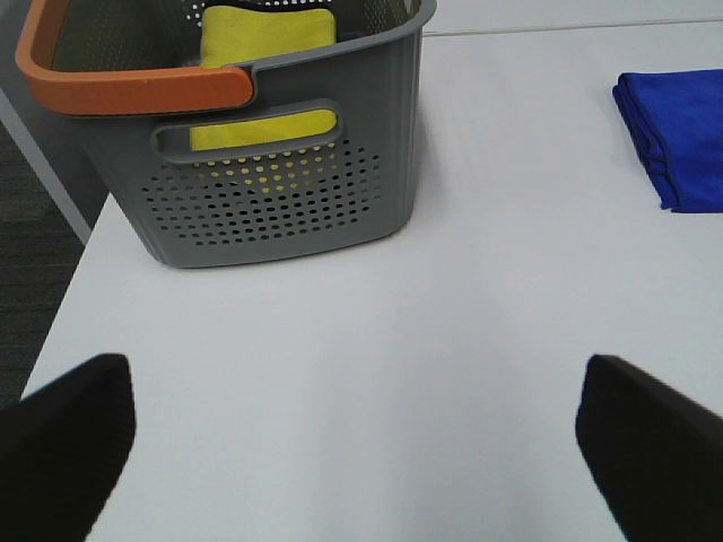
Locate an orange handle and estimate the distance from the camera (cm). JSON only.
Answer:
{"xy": [130, 85], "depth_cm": 31.0}

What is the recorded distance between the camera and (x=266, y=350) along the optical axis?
40.3 cm

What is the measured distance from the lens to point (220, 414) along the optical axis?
0.375 m

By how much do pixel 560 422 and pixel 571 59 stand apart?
0.400m

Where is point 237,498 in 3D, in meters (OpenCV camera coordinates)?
(-0.073, 0.152, 0.339)

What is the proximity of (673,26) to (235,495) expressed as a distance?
24.63 inches

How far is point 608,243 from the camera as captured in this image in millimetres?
431

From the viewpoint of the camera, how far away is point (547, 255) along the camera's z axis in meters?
0.429

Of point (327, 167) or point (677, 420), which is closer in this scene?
point (677, 420)

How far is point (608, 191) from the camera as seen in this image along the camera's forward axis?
465mm

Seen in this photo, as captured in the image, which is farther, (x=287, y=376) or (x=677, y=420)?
(x=287, y=376)

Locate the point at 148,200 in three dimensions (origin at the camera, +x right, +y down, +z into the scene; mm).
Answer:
(-145, -32, 385)

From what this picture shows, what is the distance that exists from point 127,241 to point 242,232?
0.443 ft

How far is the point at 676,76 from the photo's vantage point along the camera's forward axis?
527 millimetres

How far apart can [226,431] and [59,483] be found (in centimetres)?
28.9

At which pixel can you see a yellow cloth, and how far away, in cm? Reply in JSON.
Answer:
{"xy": [267, 33], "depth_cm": 54.3}

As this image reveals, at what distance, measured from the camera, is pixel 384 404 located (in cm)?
36.8

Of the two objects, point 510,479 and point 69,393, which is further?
point 510,479

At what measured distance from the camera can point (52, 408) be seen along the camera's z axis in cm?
9.2
